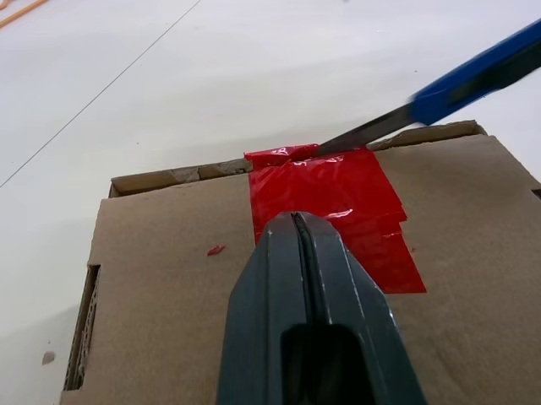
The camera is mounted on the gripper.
Q: Which object, the point at [226, 274] or the point at [223, 196], has more distance to the camera? Answer in JSON.
A: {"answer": "point at [223, 196]"}
Q: Can you tell if the point at [326, 260] is closer to the camera than the point at [196, 192]? Answer in JSON.
A: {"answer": true}
Q: Tell me the distance between the camera and the point at [196, 261]. Use centimetres. Answer in JSON.
A: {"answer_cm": 10.1}
Q: Looking at this photo, what's the depth of the point at [306, 240]? Use centimetres. Answer in JSON.
A: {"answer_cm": 7.6}
Q: What's the distance to the point at [242, 197] from the camera position? Use centimetres. Answer in JSON.
A: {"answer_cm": 11.6}
Q: What is the Euclidean distance between the point at [306, 240] and the point at [223, 196]? Use centimetres. Answer in JSON.
A: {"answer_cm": 4.9}
